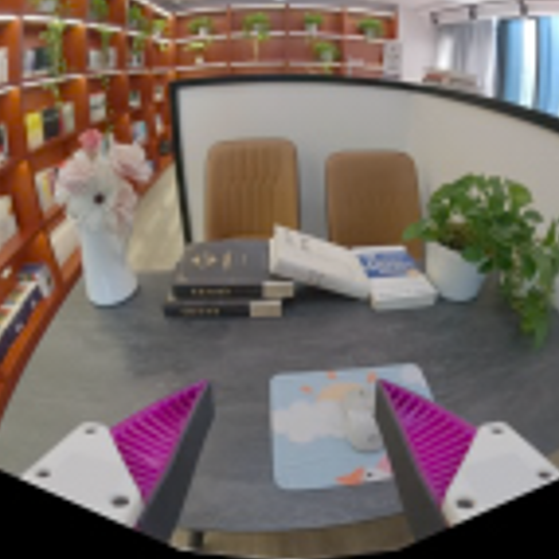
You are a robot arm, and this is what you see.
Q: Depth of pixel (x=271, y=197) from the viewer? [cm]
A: 148.9 cm
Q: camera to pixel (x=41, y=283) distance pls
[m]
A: 1.740 m
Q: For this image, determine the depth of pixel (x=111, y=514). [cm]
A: 6.1 cm
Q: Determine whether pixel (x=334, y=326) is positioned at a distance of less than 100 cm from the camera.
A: yes
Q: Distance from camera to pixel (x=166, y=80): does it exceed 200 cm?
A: yes
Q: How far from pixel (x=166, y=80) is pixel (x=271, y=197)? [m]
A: 3.607 m
